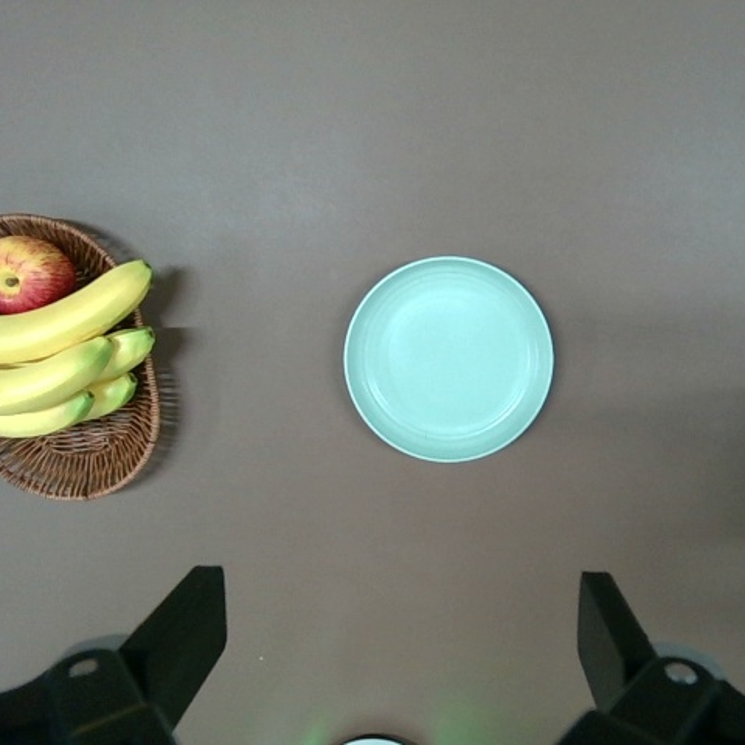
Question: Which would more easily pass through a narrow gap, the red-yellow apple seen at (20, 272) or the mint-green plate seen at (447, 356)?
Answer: The red-yellow apple.

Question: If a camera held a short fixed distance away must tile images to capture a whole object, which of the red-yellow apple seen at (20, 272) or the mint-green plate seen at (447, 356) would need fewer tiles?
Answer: The red-yellow apple.

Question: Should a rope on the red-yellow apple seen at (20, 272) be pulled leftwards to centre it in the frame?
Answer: No.

